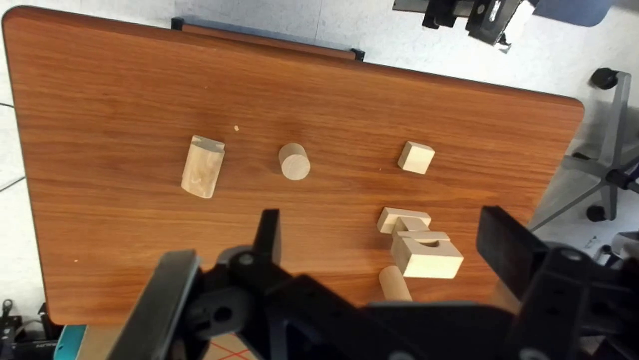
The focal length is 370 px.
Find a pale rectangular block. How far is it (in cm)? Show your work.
Position in the image: (418, 154)
Edges: (402, 152), (429, 164)
Span in pixels = sqrt((429 - 402)**2 + (164 - 152)**2) = 30 px
Physical span ~ 3.4 cm
Depth = focal length * physical span / span in pixels = 370 * 3.4 / 30 = 41.9 cm
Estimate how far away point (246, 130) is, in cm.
36.7
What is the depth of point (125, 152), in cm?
35.3
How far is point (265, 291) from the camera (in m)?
0.097
